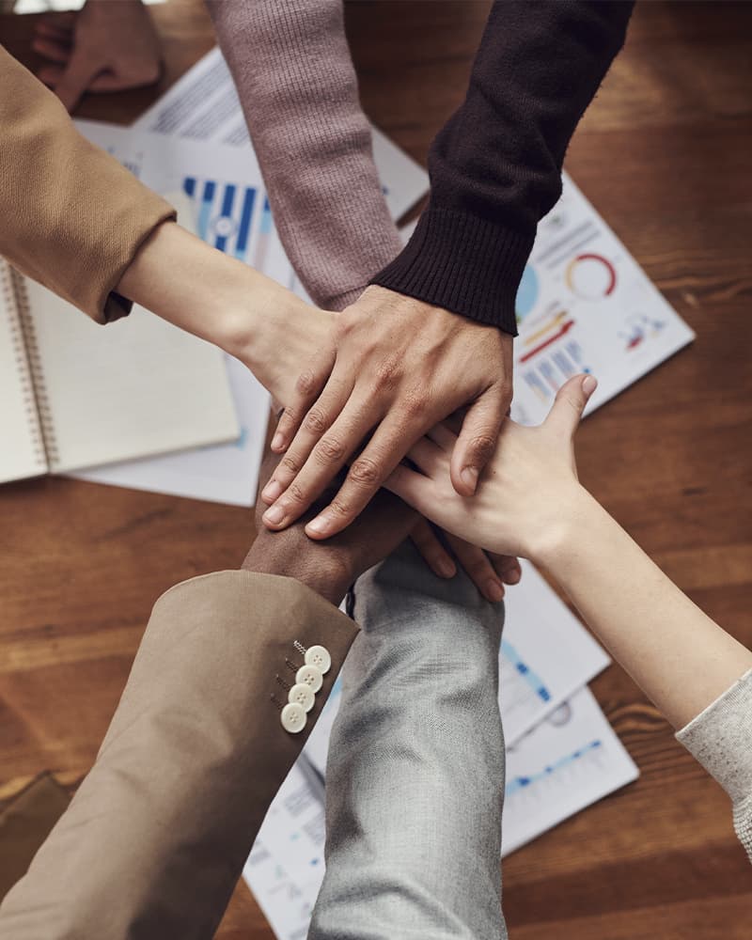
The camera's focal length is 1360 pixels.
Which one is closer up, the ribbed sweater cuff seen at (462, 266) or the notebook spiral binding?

the ribbed sweater cuff

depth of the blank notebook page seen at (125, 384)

approximately 94.4 cm

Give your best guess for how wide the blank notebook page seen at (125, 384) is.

approximately 15.7 cm

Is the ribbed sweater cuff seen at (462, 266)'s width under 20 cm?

yes

